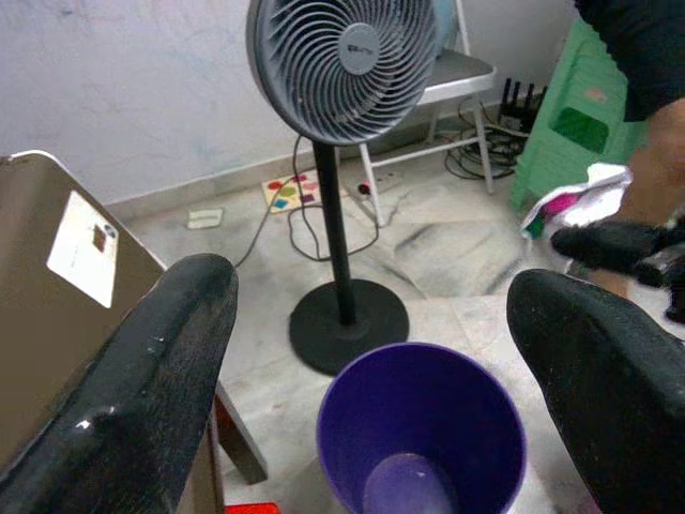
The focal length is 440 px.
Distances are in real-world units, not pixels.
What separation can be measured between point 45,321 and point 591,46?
1.191 metres

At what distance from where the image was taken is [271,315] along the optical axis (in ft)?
3.690

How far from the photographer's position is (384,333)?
3.379 feet

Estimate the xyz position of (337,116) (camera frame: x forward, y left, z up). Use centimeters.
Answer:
(60.6, 1.1, 19.7)

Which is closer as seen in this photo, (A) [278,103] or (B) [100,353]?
(B) [100,353]

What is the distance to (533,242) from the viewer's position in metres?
0.338

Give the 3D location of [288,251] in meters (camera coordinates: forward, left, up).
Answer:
(1.300, 0.170, 0.020)

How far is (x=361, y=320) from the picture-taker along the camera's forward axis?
3.473ft

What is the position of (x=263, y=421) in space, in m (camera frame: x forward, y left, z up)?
(0.922, 0.173, -0.346)

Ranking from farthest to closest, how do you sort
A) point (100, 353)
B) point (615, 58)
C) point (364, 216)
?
point (364, 216), point (615, 58), point (100, 353)

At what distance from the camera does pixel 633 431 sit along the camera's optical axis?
0.063 meters

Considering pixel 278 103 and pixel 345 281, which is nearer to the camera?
pixel 278 103

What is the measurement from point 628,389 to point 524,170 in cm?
135.0

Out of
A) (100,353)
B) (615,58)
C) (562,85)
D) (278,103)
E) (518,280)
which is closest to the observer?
(100,353)

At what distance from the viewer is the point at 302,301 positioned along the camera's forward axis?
43.85 inches

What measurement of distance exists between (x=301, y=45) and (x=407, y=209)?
0.901 m

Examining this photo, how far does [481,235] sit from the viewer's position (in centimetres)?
128.2

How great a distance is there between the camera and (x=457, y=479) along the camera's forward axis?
75.7 cm

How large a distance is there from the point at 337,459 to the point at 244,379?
0.424 metres

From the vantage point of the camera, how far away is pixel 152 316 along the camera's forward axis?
6.8 centimetres

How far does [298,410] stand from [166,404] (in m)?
0.922

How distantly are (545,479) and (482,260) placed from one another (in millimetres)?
566
